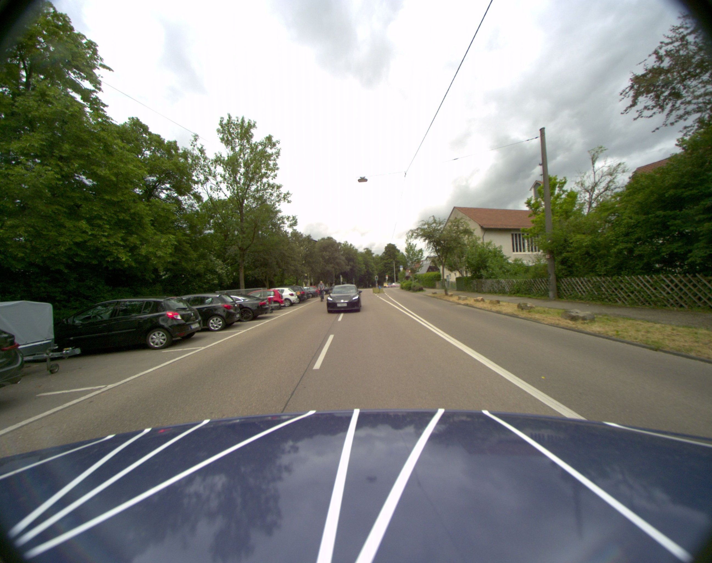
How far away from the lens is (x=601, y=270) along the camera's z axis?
35.5ft

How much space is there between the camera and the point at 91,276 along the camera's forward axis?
46.2 feet

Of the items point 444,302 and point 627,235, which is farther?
point 444,302

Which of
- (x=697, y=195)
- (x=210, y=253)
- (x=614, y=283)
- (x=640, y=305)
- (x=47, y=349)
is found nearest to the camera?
(x=47, y=349)

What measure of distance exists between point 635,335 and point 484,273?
605 inches

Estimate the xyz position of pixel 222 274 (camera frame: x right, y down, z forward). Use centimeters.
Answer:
(-1395, -101, 2591)

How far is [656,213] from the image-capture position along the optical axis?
8154 mm

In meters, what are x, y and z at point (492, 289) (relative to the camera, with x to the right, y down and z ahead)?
(10.83, 0.44, 19.97)

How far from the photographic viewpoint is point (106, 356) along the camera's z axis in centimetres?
709

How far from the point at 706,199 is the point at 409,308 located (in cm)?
1155

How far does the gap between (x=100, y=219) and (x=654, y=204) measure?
23.5 metres

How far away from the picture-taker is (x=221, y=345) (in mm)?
7615

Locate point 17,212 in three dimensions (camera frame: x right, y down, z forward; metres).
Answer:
(-14.50, -3.06, 10.67)

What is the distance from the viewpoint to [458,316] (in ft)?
37.8

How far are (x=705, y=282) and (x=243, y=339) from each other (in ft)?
47.0

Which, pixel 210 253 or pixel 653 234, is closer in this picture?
pixel 653 234

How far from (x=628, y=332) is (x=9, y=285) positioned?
2331 cm

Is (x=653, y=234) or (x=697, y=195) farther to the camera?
(x=653, y=234)

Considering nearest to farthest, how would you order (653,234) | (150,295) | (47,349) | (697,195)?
1. (47,349)
2. (697,195)
3. (653,234)
4. (150,295)

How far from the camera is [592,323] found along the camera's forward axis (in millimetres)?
7297

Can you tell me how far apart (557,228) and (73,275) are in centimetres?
2601

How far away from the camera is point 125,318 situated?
23.1 ft

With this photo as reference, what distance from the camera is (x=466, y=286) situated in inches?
999
